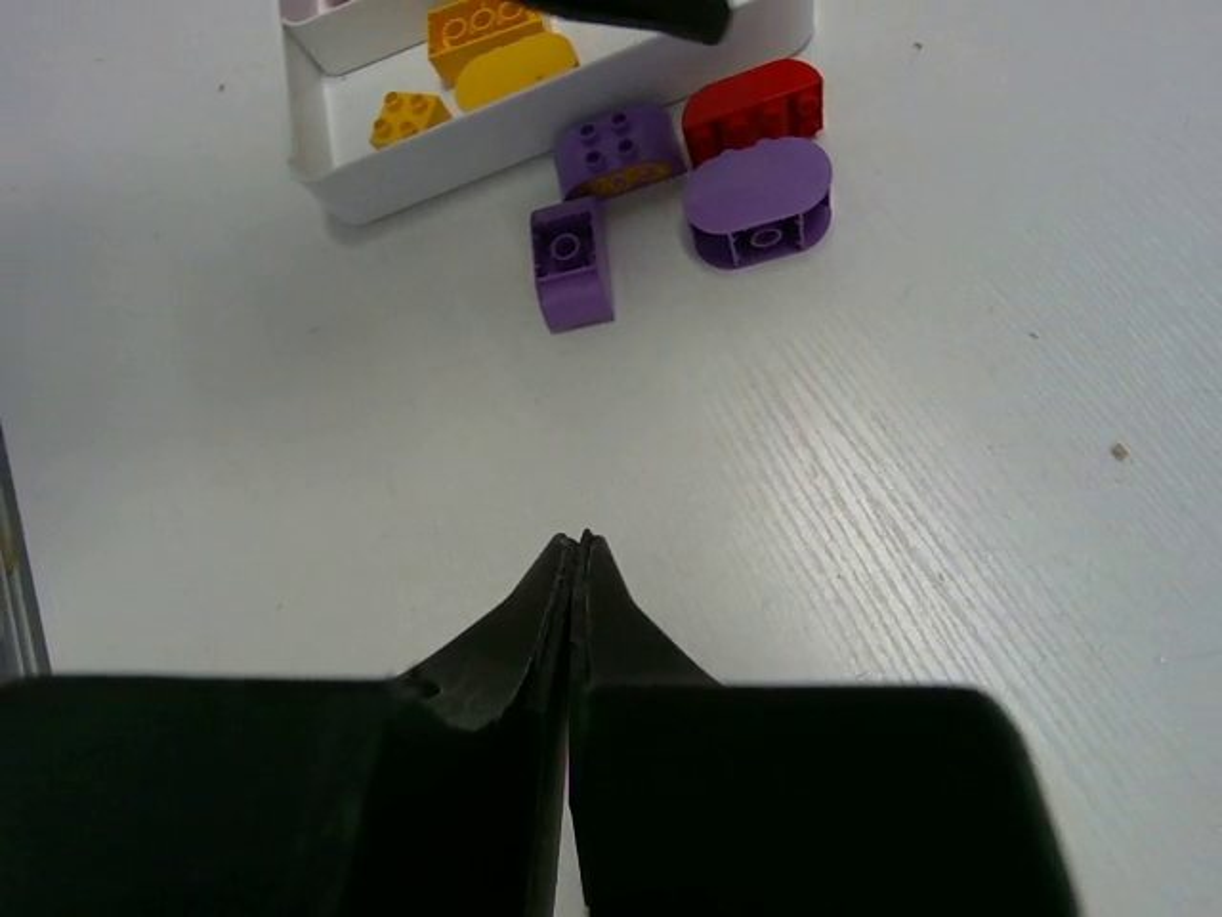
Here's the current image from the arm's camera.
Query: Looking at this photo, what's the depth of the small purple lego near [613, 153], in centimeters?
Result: Depth: 35.3 centimeters.
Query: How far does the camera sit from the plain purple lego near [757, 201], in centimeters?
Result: Roughly 31.2 centimeters.
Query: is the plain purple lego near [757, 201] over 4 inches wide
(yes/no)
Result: no
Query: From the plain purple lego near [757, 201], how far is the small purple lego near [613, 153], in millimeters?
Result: Roughly 81 millimeters in a straight line.
